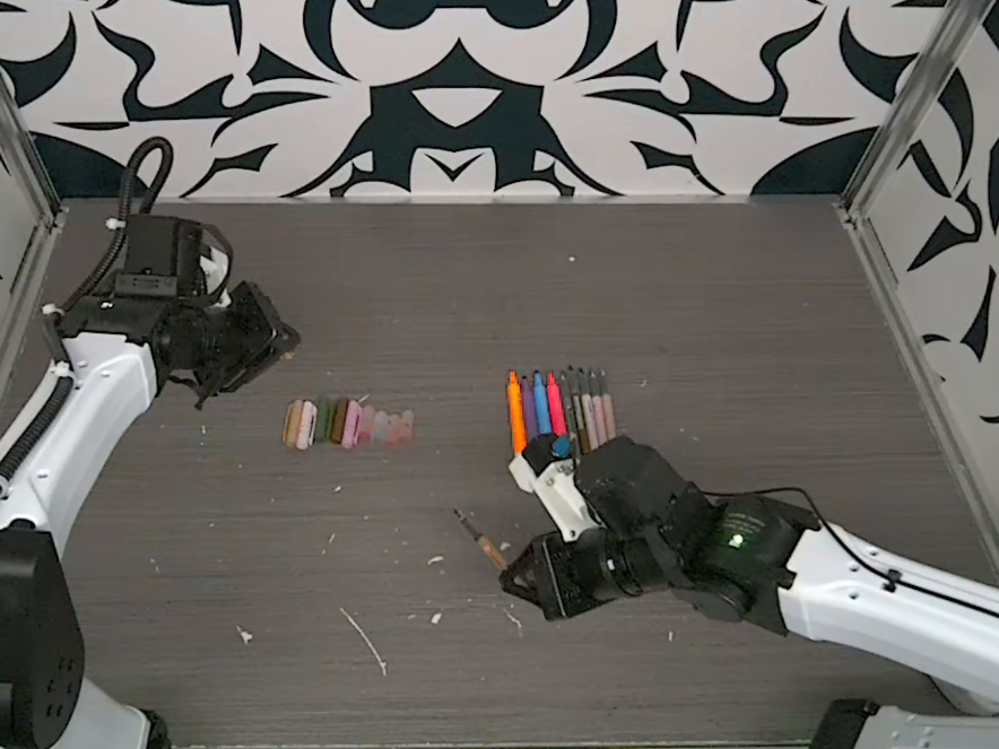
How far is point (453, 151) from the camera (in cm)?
121.8
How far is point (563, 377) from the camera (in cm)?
103.5
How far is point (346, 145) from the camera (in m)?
1.205
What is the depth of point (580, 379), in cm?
102.9
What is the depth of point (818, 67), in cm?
111.6
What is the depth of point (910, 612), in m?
0.503
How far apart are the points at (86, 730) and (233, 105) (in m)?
0.792
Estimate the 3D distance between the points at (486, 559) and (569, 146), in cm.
64.2
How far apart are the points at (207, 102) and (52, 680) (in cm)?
81.8
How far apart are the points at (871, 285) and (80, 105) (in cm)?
110.4
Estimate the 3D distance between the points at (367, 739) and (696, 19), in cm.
88.7
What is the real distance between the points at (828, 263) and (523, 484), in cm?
70.3
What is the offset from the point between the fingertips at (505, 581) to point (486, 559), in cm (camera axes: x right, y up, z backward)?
-1.7, 1.6, -1.1
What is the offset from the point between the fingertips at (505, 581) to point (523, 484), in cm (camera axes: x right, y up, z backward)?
1.2, 9.7, 3.5
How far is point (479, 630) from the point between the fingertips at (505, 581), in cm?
10.9
